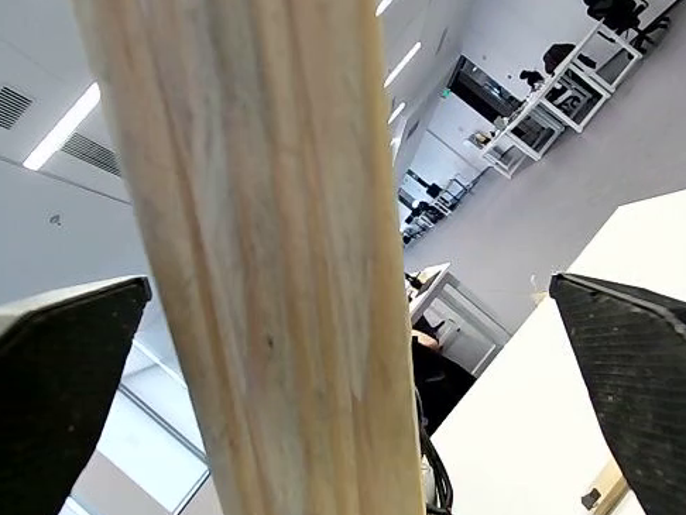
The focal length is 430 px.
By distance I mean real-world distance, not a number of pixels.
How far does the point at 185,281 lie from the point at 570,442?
1.686 ft

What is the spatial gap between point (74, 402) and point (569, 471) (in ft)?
1.619

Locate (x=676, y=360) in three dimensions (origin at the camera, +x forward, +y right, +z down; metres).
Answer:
(0.061, 0.047, 0.015)

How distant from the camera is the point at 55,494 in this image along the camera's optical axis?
2.62 inches

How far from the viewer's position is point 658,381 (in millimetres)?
65

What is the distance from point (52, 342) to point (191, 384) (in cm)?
2.8

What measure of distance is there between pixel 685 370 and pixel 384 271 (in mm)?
46

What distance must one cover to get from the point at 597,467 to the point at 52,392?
479mm

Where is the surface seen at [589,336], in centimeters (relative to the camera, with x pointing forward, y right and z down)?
(8.4, 4.8, 1.5)

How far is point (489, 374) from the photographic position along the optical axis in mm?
769

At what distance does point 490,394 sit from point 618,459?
0.688 m

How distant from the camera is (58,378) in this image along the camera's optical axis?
2.63 inches

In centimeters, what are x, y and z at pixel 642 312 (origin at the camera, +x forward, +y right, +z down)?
(6.7, 4.7, 0.9)

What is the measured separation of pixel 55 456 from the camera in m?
0.065

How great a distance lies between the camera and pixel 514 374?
2.256 feet

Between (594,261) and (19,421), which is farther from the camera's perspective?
(594,261)

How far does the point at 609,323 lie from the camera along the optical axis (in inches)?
3.04

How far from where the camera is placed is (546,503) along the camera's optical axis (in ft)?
1.409

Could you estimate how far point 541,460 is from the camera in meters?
0.485
